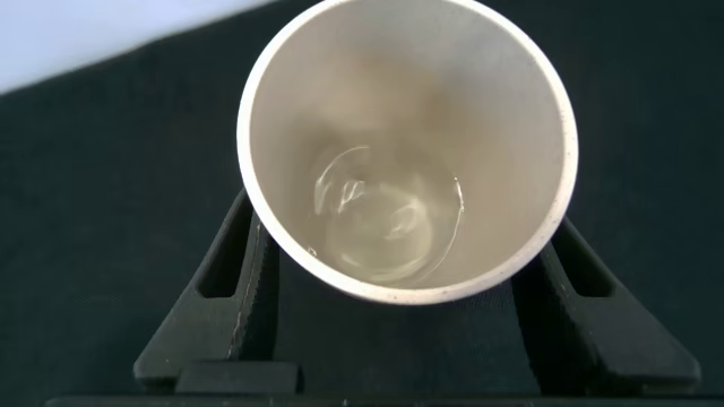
Question: Looking at this photo, what's the depth of the point at x=218, y=214? Report lengths in cm.
Answer: around 23 centimetres

Question: At what distance from the camera does the point at x=560, y=188 appear? Report lengths in cm.
Answer: around 8 centimetres

Question: How far does the point at x=420, y=22 lie from the point of view of this shot? Report lengths in cm.
Answer: around 10 centimetres

Question: If I'm looking through this camera, how far away is the point at x=354, y=197? Report lengths in cm.
Answer: around 14 centimetres

Question: How far from the camera would you say the point at x=414, y=210 is? Report lengths in cm.
Answer: around 14 centimetres

Question: Quick check: how far is the point at x=420, y=22 from the point at x=560, y=188? Report lengths in cm.
Answer: around 6 centimetres

Question: In this picture, how far from the camera is the point at x=677, y=117? Report lengths in cm.
Answer: around 23 centimetres

Question: What is the depth value of the point at x=279, y=66? Report lengths in cm.
Answer: around 9 centimetres

